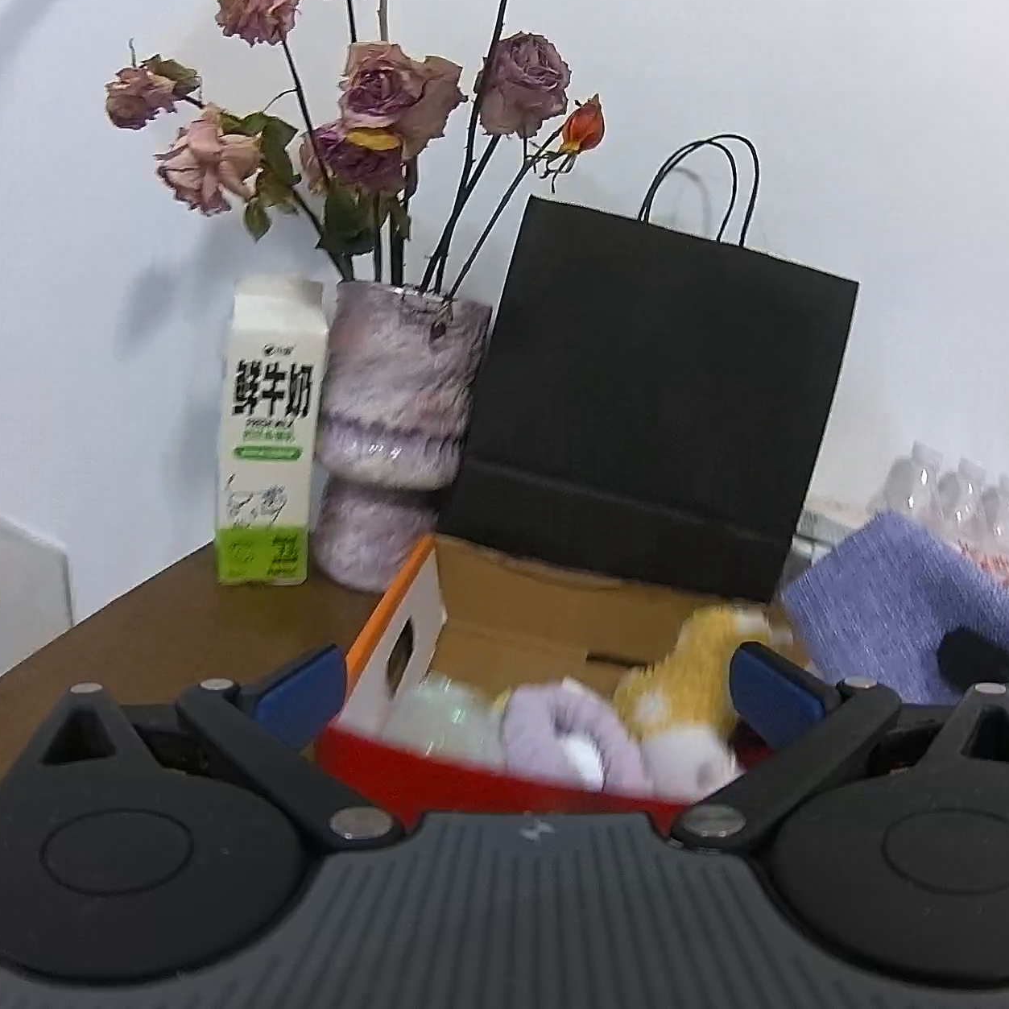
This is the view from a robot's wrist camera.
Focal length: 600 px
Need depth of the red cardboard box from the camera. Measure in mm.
206 mm.
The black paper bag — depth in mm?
411 mm.
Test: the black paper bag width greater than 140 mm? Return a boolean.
True
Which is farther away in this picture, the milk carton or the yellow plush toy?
The milk carton.
